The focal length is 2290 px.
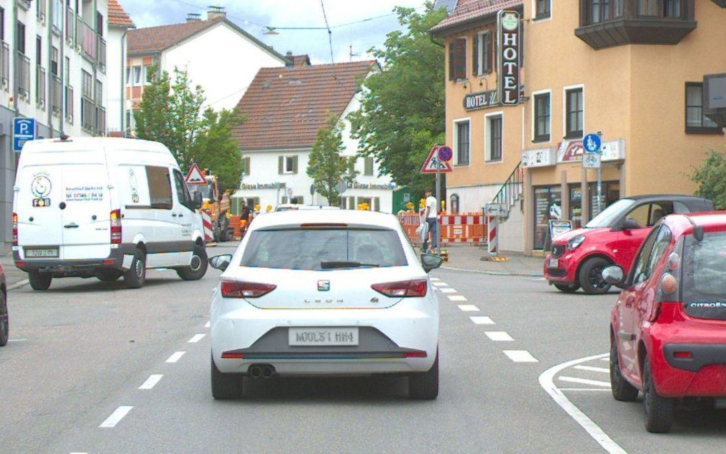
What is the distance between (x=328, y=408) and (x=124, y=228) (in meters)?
22.5

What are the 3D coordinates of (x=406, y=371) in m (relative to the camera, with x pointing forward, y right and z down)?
(16.47, 0.31, 1.03)

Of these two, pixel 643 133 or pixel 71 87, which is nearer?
pixel 643 133

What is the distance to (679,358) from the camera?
1497 centimetres

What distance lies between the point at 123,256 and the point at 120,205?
34.6 inches

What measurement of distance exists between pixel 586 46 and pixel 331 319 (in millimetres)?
45355

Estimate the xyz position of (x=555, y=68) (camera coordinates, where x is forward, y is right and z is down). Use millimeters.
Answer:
(62667, 5271, -4298)

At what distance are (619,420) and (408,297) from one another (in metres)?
1.74

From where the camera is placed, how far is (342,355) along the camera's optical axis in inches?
643

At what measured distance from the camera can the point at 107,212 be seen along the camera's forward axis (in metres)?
38.9

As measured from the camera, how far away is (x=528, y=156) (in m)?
72.2

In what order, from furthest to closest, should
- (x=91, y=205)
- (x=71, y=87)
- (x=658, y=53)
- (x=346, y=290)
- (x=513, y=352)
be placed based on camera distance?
(x=71, y=87) → (x=658, y=53) → (x=91, y=205) → (x=513, y=352) → (x=346, y=290)

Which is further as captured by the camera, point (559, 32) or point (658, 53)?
point (559, 32)

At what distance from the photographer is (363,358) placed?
53.6ft

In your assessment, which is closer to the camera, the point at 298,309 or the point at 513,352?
the point at 298,309

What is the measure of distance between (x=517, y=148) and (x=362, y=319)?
5795 centimetres

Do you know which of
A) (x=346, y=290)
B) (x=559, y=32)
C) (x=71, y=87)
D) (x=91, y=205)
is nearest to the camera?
(x=346, y=290)

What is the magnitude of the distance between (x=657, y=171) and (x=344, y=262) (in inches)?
1640

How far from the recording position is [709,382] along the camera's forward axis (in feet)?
48.9

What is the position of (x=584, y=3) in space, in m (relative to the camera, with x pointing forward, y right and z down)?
(61.12, 5.91, -5.90)

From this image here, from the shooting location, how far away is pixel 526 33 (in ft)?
206

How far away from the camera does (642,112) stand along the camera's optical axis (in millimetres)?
57794

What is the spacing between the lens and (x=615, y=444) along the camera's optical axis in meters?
14.6
